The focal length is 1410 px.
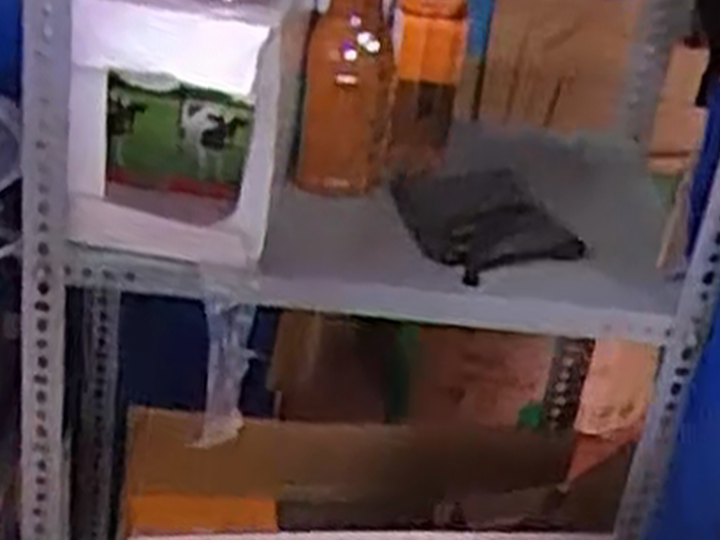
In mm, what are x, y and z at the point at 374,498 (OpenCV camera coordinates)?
(16, 256, 1568)

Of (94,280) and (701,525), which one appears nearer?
(94,280)

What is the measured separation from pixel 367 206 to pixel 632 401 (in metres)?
1.090

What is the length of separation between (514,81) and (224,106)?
106.1cm

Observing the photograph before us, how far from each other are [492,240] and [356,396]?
1.106ft

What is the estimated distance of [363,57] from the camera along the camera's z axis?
4.098ft

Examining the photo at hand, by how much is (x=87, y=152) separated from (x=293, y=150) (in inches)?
8.72

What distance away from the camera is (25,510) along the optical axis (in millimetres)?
1303

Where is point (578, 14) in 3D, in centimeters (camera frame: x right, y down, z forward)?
(29.8, -34.8, 194.7)

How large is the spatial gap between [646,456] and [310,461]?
38.3 centimetres

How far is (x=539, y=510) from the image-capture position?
1568 millimetres

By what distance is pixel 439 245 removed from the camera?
1.349 m

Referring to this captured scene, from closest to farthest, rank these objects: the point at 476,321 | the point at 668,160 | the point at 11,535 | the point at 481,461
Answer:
the point at 476,321 < the point at 11,535 < the point at 481,461 < the point at 668,160

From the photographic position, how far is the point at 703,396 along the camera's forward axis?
128.3 cm

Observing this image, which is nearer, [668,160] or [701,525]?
[701,525]

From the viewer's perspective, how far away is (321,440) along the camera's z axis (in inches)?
60.41

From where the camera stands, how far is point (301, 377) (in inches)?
61.10

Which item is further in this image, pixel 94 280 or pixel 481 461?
pixel 481 461

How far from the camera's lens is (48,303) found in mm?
1174

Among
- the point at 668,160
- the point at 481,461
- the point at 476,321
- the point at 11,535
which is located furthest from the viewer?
the point at 668,160

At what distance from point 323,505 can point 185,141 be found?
20.03 inches

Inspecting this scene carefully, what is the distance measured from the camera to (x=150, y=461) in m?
1.589

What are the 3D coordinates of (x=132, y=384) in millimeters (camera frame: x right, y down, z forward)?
(-233, 117, 1436)
